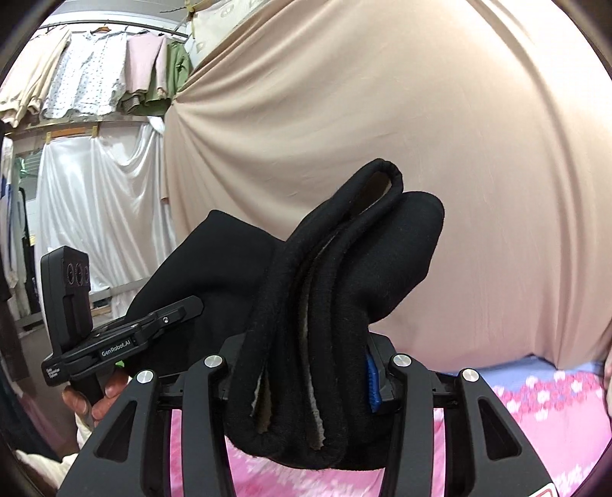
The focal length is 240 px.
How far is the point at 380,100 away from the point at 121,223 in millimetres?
1018

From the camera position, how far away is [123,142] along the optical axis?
776 millimetres

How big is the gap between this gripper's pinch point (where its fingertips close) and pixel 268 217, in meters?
0.487

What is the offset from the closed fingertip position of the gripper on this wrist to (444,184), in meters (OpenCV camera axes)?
(0.233, -0.164, 0.217)

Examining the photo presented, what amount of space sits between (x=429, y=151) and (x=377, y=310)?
14.30 inches

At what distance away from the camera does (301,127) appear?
0.460 m

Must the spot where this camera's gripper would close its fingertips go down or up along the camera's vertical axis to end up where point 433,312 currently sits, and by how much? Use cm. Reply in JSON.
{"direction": "down", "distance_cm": 7.4}

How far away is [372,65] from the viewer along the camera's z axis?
0.327 m

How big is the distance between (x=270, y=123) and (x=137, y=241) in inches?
29.68

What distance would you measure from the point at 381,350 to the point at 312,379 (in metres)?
0.031

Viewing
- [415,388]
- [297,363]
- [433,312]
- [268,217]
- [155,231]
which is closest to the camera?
[415,388]

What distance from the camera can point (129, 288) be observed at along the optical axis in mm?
771

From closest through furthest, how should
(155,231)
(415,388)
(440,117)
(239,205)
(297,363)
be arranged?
1. (415,388)
2. (297,363)
3. (440,117)
4. (239,205)
5. (155,231)

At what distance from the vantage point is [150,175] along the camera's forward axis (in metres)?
0.871

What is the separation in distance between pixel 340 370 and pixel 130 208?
1091 mm

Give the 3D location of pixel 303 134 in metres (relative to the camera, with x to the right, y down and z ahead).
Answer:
(-0.010, -0.267, 0.462)

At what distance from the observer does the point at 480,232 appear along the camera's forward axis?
1.111 feet

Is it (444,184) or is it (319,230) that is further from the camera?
(444,184)

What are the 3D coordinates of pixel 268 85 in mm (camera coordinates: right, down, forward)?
(-101, -436, 479)

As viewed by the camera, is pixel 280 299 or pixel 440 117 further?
pixel 440 117

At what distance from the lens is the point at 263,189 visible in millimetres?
570

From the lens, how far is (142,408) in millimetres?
49

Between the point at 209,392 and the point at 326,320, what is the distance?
50 millimetres

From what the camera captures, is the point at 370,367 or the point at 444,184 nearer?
the point at 370,367

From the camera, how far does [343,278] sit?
98 millimetres

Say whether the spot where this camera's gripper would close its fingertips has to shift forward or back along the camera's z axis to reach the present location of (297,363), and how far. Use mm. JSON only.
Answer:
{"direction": "back", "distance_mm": 44}

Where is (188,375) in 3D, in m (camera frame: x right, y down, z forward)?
(-0.043, 0.042, 0.069)
